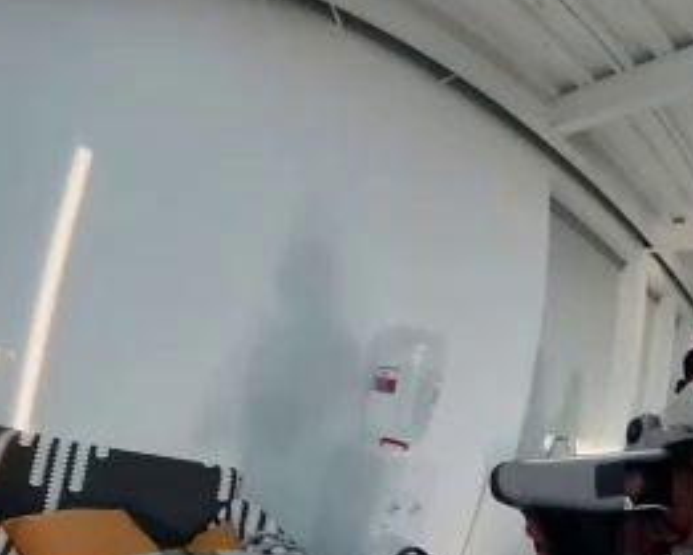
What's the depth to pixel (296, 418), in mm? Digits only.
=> 1433
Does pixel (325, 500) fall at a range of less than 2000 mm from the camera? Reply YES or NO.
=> YES
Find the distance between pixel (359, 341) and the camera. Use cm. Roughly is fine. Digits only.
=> 163
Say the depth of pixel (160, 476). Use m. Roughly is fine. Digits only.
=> 1.08
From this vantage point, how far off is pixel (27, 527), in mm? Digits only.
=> 610
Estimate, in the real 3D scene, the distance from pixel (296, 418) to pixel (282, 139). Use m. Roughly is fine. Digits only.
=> 1.05
